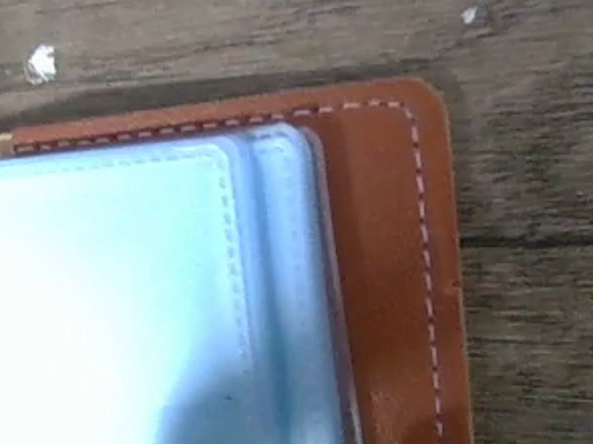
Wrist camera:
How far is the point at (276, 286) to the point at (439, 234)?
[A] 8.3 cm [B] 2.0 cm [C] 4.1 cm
B
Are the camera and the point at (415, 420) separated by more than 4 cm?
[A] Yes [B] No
A
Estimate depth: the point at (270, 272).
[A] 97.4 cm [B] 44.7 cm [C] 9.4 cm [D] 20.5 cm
C
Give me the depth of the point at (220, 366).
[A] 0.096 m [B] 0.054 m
A
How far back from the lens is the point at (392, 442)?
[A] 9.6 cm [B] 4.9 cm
A
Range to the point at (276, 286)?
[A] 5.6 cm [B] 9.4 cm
B
